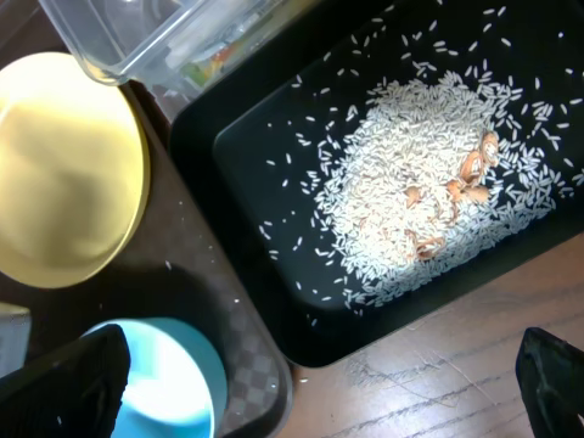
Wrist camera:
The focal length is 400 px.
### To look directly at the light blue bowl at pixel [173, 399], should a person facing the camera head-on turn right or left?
right

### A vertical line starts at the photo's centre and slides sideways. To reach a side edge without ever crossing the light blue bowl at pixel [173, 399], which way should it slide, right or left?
right

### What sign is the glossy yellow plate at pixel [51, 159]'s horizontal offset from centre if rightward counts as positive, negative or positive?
negative

